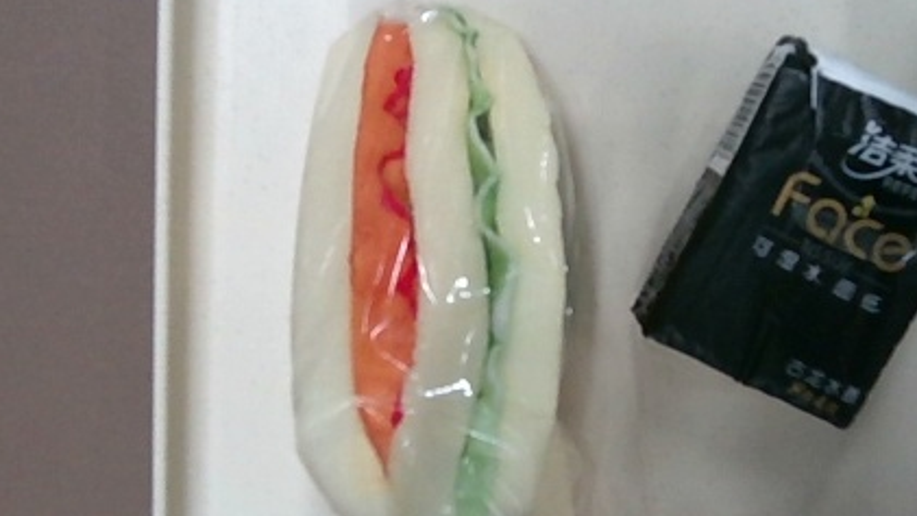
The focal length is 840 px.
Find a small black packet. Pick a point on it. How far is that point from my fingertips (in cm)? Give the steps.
Where the fingertips would meet: at (444, 509), depth ~ 15.5 cm
Small black packet: at (839, 192), depth ~ 17.4 cm
Ahead = object depth - fingertip depth = 17.4 - 15.5 = 1.9 cm
Right of the fingertips ~ 8.1 cm
Down from the fingertips ~ -5.9 cm
Distance = sqrt(ahead**2 + right**2 + down**2) = sqrt(1.9**2 + 8.1**2 + (-5.9)**2) = 10.2 cm
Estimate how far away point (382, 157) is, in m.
0.150
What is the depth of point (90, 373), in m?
0.219
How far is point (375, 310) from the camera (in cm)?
13.6
